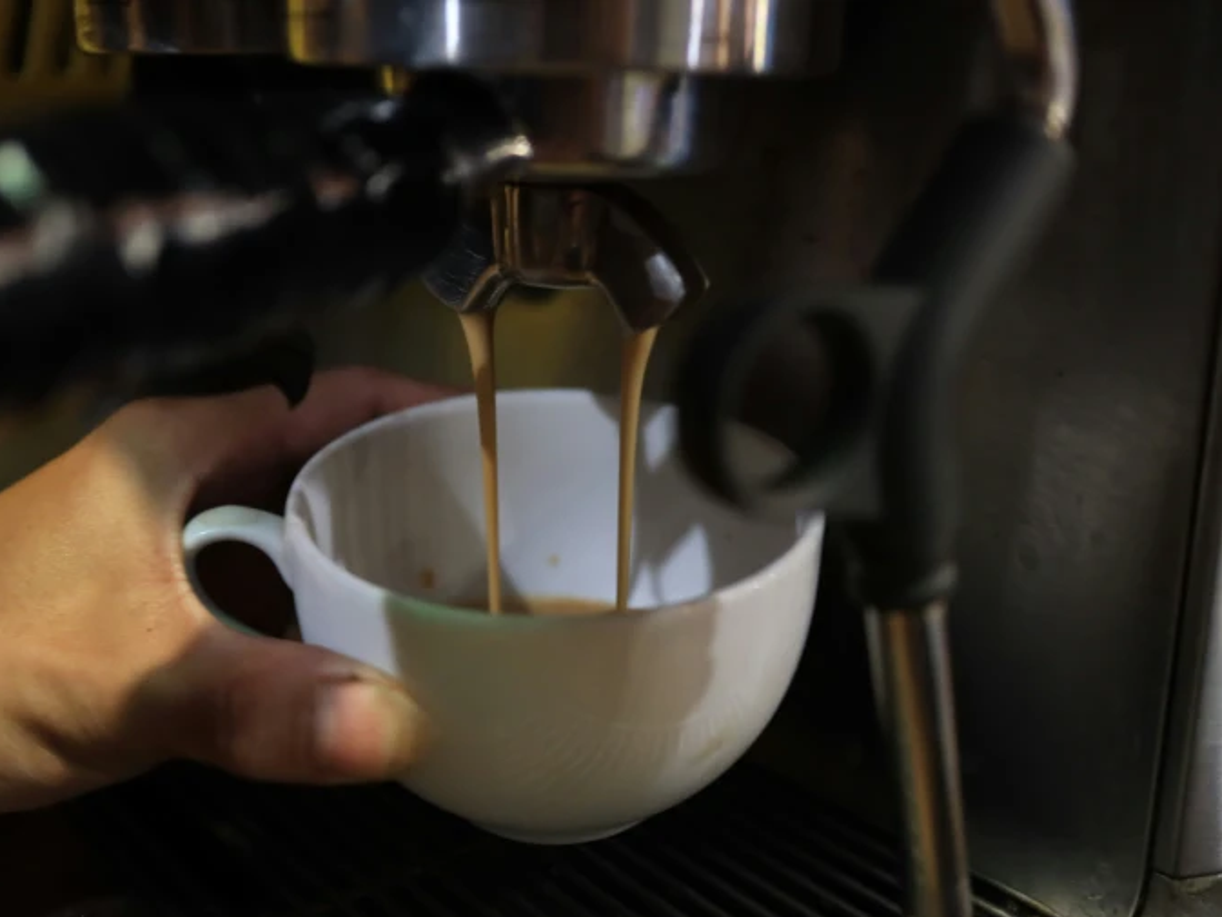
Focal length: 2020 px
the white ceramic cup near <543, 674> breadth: 10.5 centimetres
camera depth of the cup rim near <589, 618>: 32.8 centimetres
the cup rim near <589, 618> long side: 9.4 centimetres
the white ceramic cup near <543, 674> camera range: 33.2 centimetres
